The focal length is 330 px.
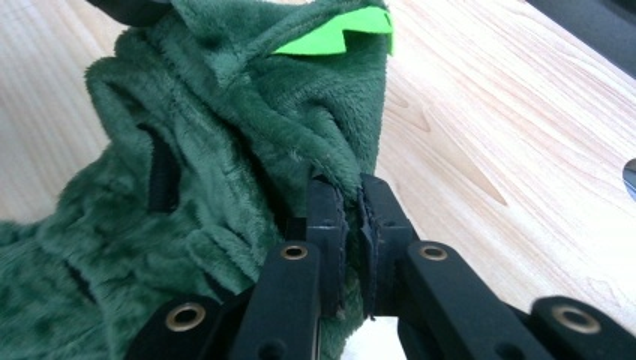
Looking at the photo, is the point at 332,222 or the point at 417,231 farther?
the point at 417,231

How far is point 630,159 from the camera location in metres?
0.24

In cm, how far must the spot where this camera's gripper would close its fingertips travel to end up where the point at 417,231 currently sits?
10.8

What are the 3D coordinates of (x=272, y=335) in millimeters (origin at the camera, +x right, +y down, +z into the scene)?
(-7, 24, 50)

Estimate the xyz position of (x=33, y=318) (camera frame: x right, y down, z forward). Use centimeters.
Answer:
(-12.6, 6.1, 14.4)

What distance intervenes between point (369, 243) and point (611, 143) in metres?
0.27

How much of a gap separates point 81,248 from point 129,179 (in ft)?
0.14

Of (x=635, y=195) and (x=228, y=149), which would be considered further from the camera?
(x=635, y=195)

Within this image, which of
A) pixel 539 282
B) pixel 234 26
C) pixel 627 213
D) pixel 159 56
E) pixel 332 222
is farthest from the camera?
pixel 627 213

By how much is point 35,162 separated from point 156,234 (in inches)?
4.25

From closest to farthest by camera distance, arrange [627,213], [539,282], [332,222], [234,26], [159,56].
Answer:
1. [332,222]
2. [234,26]
3. [159,56]
4. [539,282]
5. [627,213]

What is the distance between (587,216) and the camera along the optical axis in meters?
0.22

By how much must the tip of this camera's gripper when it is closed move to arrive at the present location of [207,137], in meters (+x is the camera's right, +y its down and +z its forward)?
(-0.051, -0.025, 0.013)

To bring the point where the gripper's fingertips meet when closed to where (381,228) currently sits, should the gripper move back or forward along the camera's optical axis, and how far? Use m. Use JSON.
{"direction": "back", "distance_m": 0.036}

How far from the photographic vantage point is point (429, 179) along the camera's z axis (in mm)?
219

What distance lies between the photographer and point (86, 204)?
176mm

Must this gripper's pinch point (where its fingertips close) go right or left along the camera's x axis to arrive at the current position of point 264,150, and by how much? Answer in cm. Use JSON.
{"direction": "left", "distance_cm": 2.6}

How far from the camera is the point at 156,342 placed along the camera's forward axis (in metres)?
0.05

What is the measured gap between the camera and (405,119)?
0.778ft

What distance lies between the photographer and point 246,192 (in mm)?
112

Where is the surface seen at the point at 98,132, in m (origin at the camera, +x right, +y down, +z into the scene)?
(-0.145, -0.032, 0.215)

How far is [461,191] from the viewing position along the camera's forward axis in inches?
8.54

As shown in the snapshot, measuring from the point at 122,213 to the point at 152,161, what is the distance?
0.142ft

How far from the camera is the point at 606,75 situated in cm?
27.3

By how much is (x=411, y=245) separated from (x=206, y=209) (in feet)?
0.36

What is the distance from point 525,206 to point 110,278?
0.818ft

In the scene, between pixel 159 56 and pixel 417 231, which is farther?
pixel 417 231
